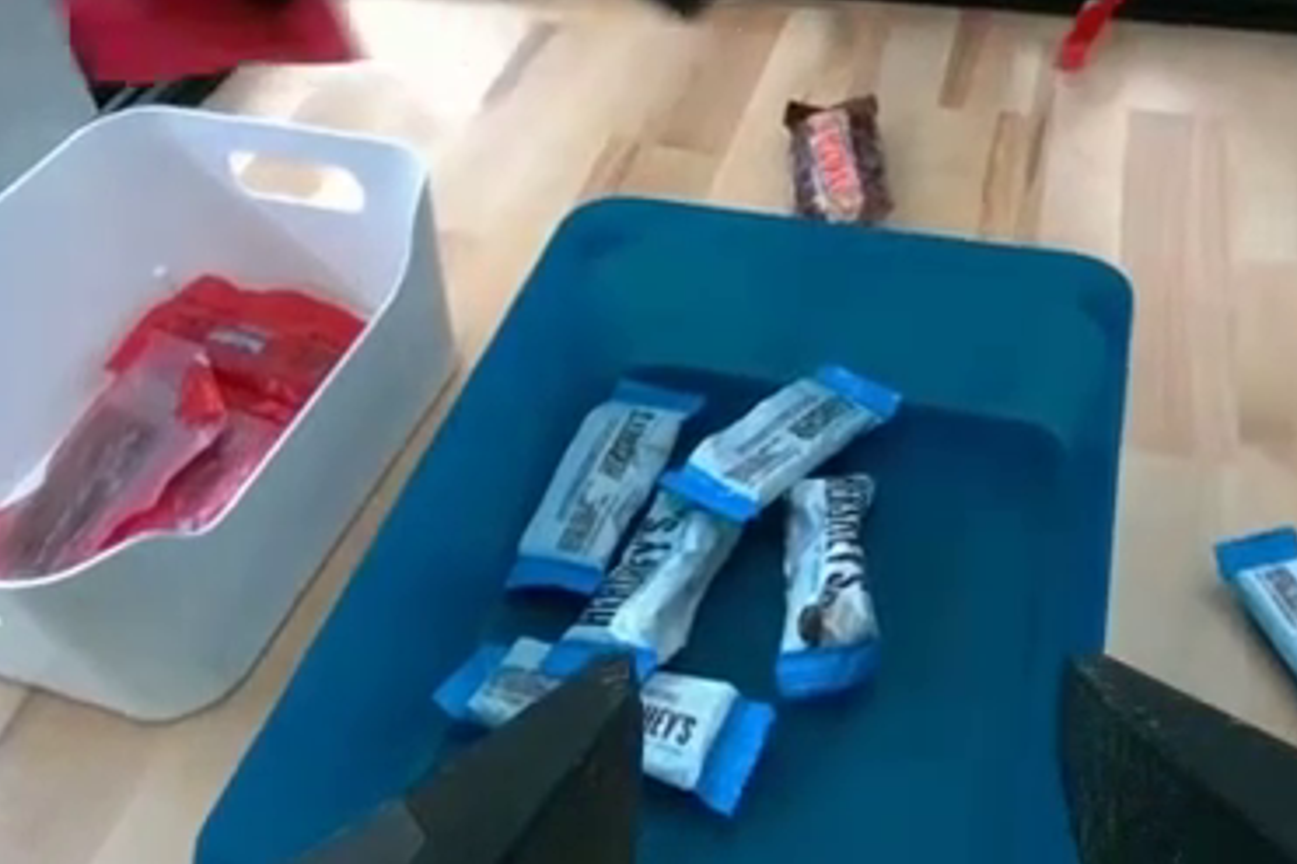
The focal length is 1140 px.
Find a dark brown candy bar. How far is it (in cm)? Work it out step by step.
Position in the image: (837, 166)
Opposite edges: (790, 168), (884, 156)
Span in the image = √((884 - 790)² + (168 - 156)²) = 95 px
True span ≈ 4.0 cm
Distance = focal length · true span / span in the image = 1140 · 4.0 / 95 = 48.0 cm
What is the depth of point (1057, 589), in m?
0.345
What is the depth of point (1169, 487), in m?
0.377
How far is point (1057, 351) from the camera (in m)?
0.373
